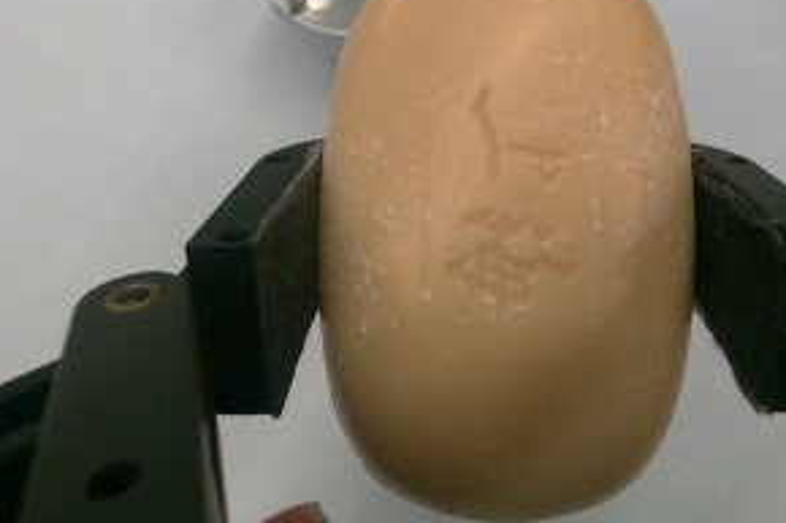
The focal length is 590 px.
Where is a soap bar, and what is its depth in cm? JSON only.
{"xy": [508, 218], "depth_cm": 7.9}
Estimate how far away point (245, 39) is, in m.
0.237
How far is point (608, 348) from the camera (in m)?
0.080
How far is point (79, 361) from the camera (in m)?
0.061
